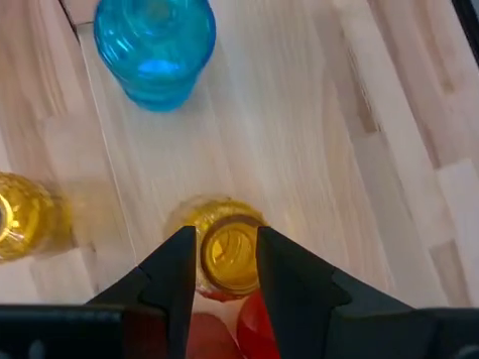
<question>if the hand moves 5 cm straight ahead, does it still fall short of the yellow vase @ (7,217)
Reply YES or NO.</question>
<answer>YES</answer>
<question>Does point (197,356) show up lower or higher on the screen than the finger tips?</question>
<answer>In the photo, point (197,356) appears lower than the finger tips.</answer>
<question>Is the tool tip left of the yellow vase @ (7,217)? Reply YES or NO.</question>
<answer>NO</answer>
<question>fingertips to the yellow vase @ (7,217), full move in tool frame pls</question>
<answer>Go 13 cm to the left, 3 cm down and 8 cm forward.</answer>
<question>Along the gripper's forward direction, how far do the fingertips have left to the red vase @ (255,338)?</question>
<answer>Estimated 7 cm.</answer>
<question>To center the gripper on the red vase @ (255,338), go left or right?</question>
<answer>The red vase @ (255,338)? right.</answer>
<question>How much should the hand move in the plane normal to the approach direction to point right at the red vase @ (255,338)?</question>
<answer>The in-plane displacement from the gripper axis to the red vase @ (255,338) amounts to 2 cm to the right and 11 cm down.</answer>
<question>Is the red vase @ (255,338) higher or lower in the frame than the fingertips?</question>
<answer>The red vase @ (255,338) is lower in the frame.</answer>
